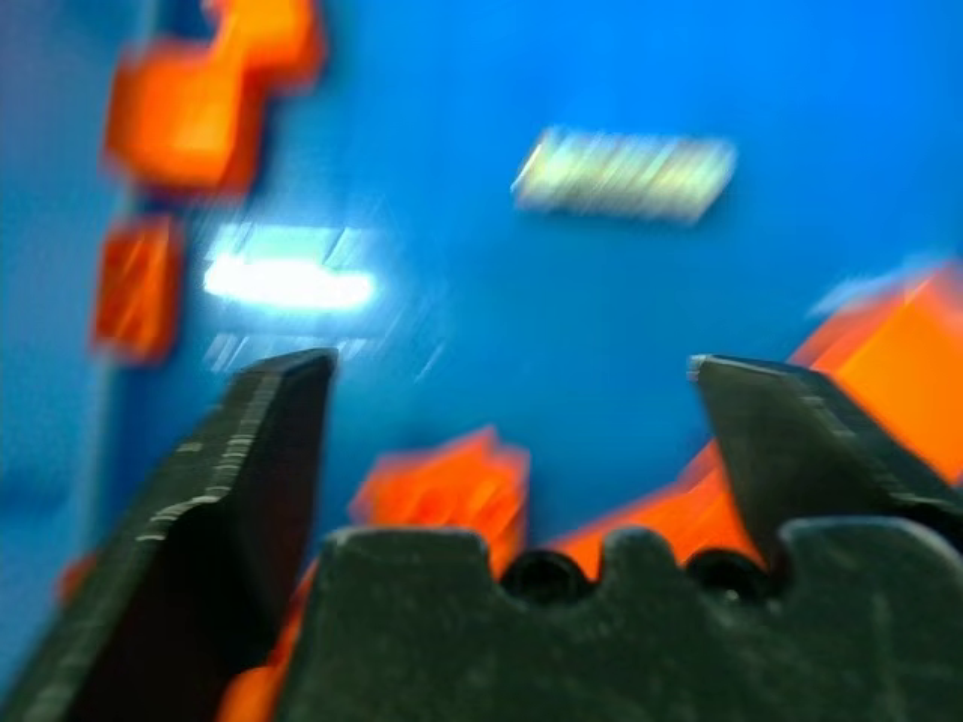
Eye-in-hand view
From end to end, how long is the battery at (640,176)? Use centimetres. Round it. Say it as you would aloud. Five centimetres
